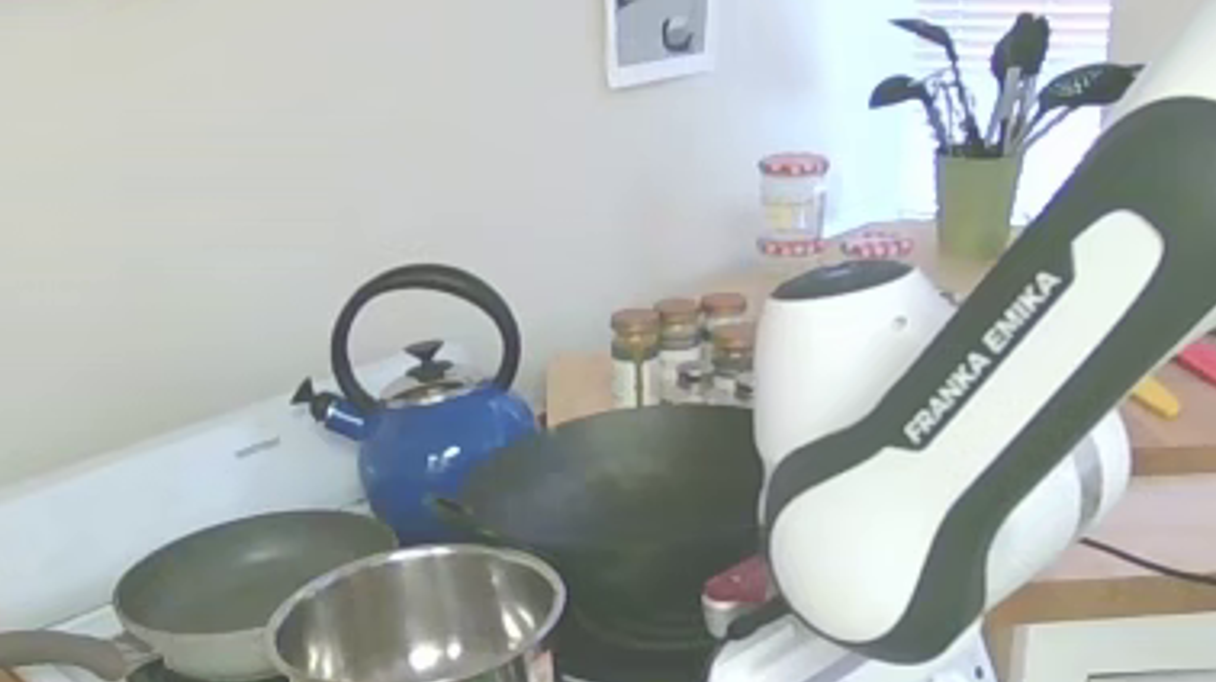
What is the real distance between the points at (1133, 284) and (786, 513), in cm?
16.4
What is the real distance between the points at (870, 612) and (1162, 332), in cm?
15.4
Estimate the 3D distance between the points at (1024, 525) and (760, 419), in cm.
15.8
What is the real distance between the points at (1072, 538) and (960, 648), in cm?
20.4
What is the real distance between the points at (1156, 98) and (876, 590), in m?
0.200
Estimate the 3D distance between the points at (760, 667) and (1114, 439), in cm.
19.6
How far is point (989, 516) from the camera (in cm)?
46.0
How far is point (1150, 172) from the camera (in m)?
0.392
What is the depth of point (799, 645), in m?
0.640
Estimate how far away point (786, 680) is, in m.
0.640
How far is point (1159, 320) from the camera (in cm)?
40.2
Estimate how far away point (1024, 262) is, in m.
0.426
